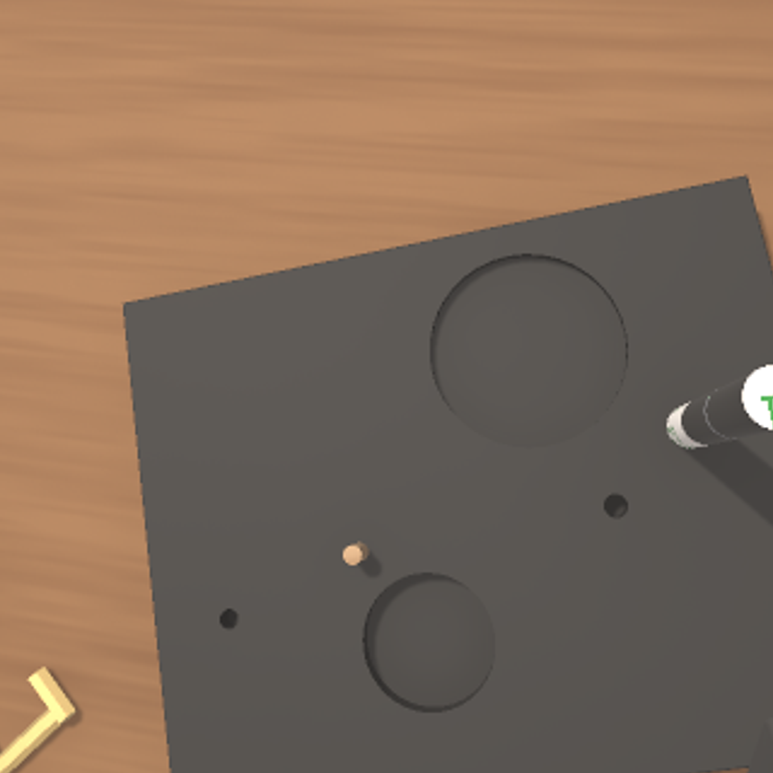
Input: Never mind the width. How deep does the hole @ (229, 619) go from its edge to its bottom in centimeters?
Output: 0.6
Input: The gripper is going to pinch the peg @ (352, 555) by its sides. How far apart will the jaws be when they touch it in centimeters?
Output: 0.4
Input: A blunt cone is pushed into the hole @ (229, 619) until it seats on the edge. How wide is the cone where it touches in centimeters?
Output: 0.5
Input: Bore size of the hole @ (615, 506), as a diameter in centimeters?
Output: 0.5
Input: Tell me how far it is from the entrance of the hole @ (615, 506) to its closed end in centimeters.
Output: 0.7
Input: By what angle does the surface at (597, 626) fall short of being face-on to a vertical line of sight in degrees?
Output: 0
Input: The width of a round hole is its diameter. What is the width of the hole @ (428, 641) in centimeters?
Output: 3.1
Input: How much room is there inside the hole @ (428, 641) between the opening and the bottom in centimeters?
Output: 0.5
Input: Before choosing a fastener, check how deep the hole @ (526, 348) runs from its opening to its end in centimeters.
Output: 0.3
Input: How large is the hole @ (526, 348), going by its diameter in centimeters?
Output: 4.7
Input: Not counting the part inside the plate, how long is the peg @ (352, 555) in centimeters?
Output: 0.8
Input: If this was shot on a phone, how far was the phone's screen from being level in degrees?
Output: 11
